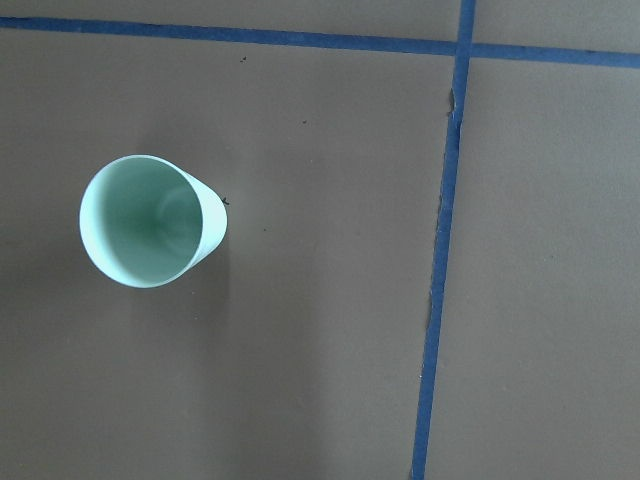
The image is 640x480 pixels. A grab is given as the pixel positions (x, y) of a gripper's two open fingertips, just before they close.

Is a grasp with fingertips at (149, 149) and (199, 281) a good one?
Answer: Yes

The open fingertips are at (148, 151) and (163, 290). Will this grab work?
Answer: Yes

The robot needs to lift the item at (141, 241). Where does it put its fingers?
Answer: [[153, 150], [163, 290]]

